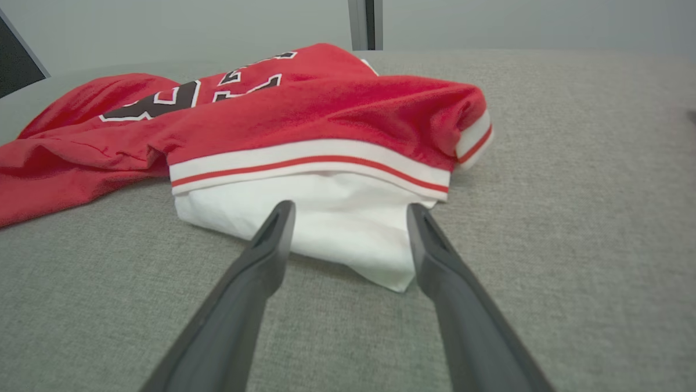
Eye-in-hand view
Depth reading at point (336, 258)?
about 12.3cm

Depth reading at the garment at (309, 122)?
about 14.8cm

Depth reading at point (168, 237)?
about 15.9cm

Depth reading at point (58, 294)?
about 14.3cm

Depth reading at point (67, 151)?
about 17.8cm

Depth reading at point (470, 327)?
about 6.3cm

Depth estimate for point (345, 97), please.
about 14.5cm

